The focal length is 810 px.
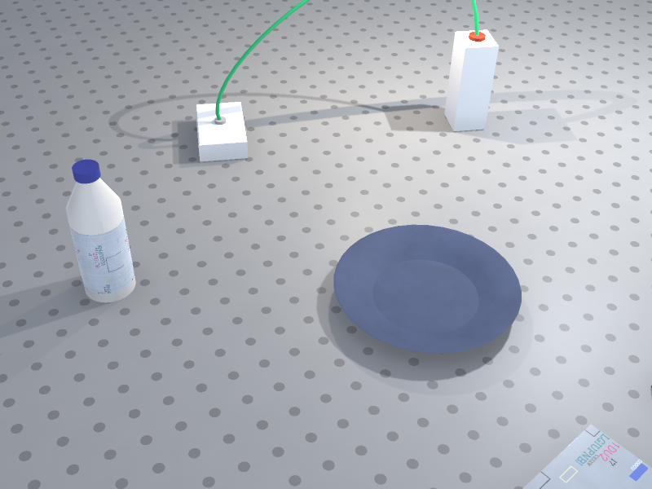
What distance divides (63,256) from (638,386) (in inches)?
29.20

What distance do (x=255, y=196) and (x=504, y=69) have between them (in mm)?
593

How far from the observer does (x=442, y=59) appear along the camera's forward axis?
1.531 m

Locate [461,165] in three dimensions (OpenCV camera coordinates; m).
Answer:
(0.212, -0.124, 1.263)

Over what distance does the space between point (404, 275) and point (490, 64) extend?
0.411 metres

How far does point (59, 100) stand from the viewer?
4.554 feet

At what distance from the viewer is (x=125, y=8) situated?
5.493 feet

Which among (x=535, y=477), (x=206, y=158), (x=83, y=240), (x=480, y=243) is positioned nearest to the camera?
(x=535, y=477)

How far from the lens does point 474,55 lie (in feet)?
4.093

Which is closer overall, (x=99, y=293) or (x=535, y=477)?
(x=535, y=477)

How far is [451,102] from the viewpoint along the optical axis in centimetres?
132.7

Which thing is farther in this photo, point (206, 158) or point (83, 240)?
point (206, 158)

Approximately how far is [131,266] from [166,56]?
2.069 feet

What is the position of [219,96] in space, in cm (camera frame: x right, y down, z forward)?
(-16.5, -22.9, 125.2)

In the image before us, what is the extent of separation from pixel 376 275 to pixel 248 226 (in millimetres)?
203

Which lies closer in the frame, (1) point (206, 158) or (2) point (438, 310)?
(2) point (438, 310)

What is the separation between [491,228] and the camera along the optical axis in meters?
1.144

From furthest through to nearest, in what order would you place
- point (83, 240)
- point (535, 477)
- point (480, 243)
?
point (480, 243) > point (83, 240) > point (535, 477)

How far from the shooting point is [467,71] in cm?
126.3

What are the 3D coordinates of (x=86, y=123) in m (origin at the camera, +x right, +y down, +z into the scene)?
(-0.395, -0.200, 1.334)

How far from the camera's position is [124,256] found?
991 millimetres

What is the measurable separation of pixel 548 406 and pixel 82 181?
22.97 inches

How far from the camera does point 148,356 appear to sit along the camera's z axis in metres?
0.949
